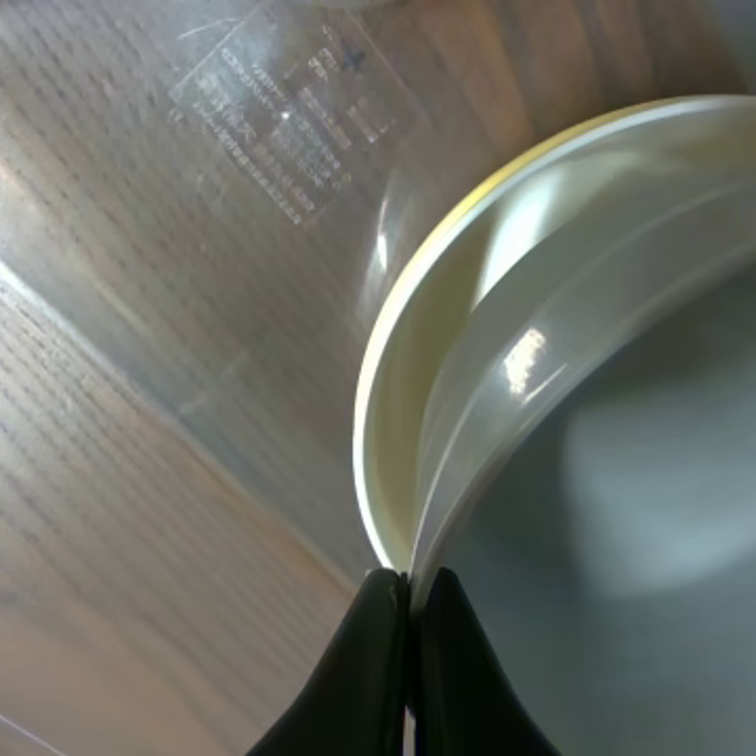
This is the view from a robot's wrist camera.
<question>Suppose a toy car drives from the grey-blue bowl at pixel (748, 421) straight to the photo's left side. Does it have to cross the middle of the photo?</question>
<answer>yes</answer>
<question>Which direction, left or right, would you tug the grey-blue bowl at pixel (748, 421) to get it nearer the middle of the image?</question>
<answer>left</answer>
